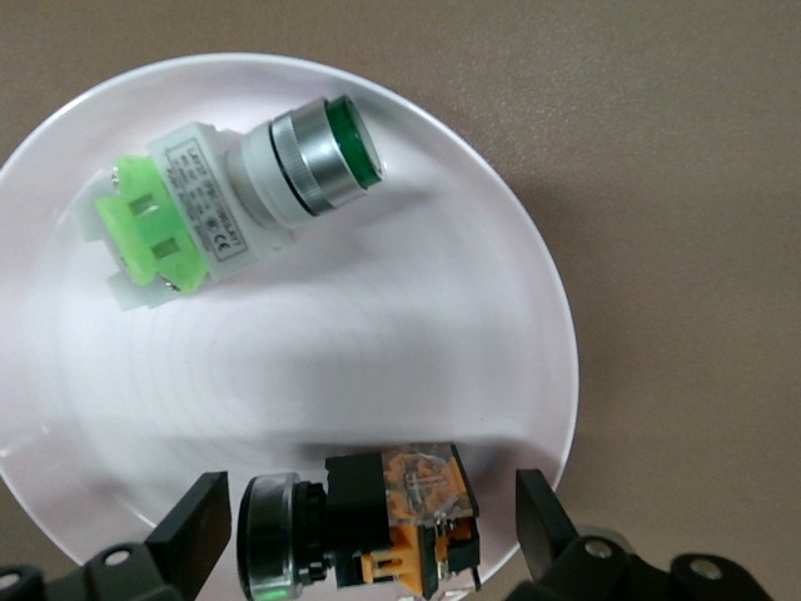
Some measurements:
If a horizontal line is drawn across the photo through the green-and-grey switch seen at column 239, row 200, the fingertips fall below it.
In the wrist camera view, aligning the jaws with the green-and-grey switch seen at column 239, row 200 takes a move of 3.0 centimetres to the left and 8.9 centimetres up.
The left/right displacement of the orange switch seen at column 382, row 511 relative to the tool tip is 0.5 centimetres to the right.
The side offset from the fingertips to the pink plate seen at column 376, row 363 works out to 0.2 centimetres to the right.
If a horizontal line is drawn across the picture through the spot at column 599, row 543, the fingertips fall above it.
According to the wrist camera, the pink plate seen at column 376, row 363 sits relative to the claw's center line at 4.0 centimetres up.
